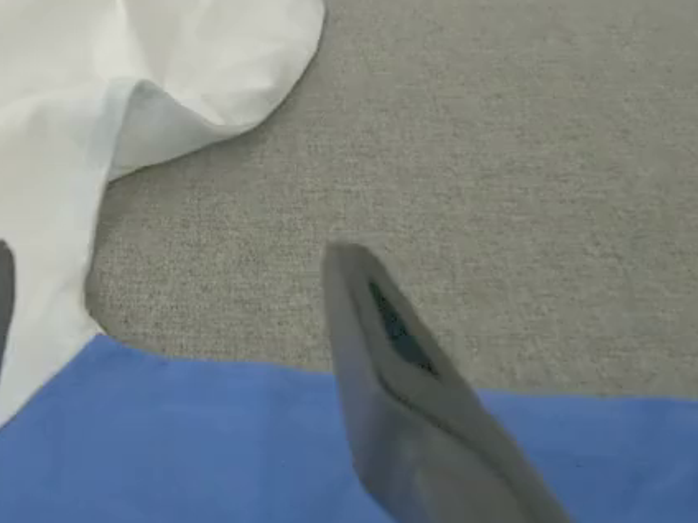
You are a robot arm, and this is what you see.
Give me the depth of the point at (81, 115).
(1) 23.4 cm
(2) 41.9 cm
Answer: 1
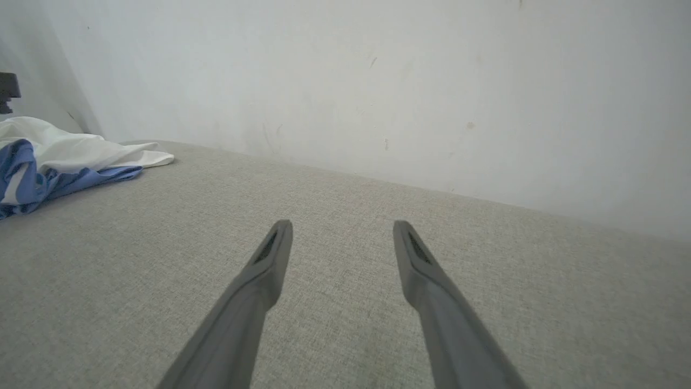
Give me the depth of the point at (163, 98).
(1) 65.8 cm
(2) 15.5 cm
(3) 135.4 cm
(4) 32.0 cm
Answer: 1
